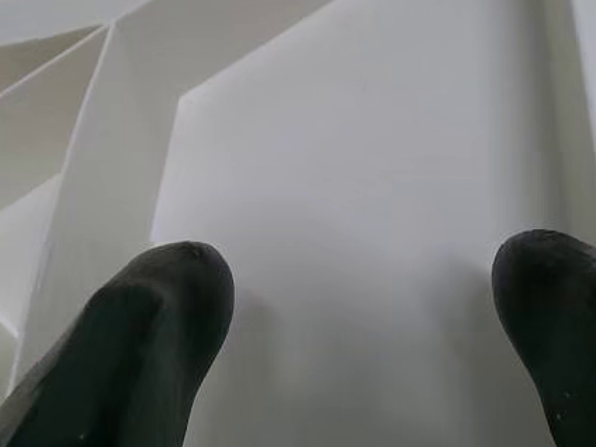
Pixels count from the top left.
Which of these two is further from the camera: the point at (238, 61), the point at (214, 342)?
I think the point at (238, 61).
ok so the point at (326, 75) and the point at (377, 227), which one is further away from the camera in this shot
It would be the point at (326, 75).
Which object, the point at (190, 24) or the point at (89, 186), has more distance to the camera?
Farther: the point at (190, 24)
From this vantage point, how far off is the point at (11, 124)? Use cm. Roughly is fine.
It's 17 cm away.
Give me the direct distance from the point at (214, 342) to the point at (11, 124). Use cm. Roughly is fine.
11 cm or so.
